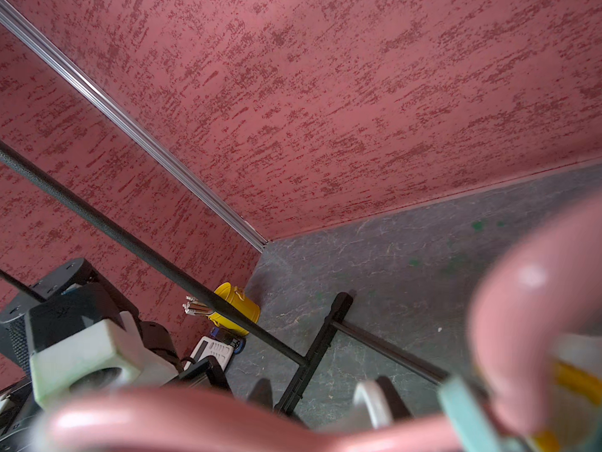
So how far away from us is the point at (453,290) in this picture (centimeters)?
47.7 centimeters
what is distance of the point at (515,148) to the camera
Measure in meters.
0.500 meters
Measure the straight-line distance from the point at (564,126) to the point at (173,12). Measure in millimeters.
725 millimeters
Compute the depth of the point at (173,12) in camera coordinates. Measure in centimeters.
56.9 centimeters
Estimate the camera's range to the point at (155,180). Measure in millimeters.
904 millimeters
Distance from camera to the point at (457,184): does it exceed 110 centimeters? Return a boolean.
false
